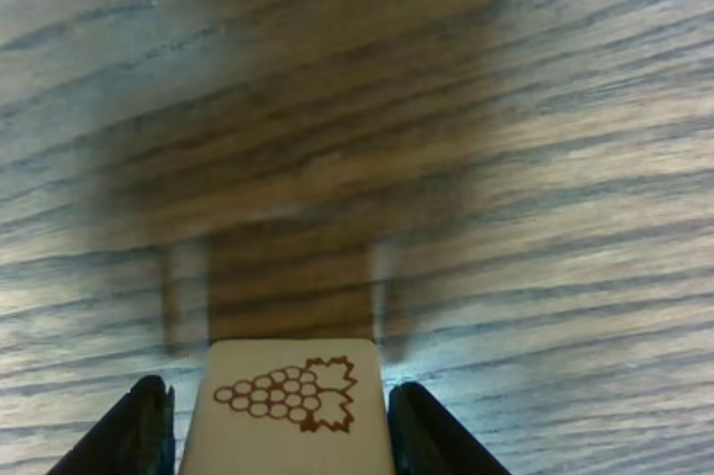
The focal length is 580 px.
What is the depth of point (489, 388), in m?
0.107
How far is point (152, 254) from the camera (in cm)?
9.7
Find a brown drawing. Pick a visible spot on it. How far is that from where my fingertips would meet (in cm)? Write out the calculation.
Where the fingertips would meet: pixel (294, 409), depth: about 9.5 cm
Brown drawing: pixel (298, 395), depth: about 9.2 cm
Ahead = object depth - fingertip depth = 9.2 - 9.5 = -0.3 cm
Right of the fingertips: about 0.1 cm
Down from the fingertips: about -0.3 cm
Total distance = sqrt(ahead^2 + right^2 + down^2) = sqrt((-0.3)^2 + 0.1^2 + (-0.3)^2) = 0.4 cm
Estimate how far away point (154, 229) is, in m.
0.095
